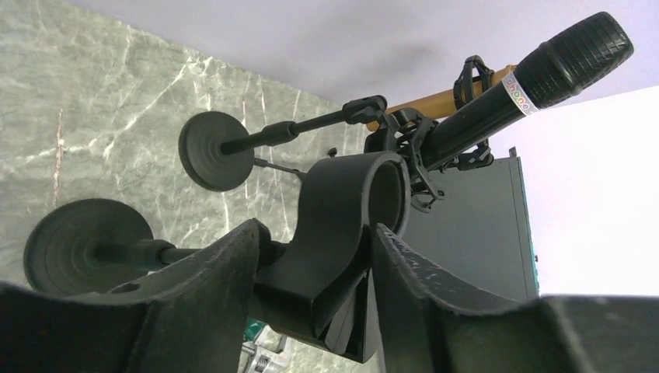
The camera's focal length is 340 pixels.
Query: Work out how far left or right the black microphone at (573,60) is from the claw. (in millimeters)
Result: 169 millimeters to the right
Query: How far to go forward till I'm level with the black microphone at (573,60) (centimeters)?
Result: 12.8 centimeters
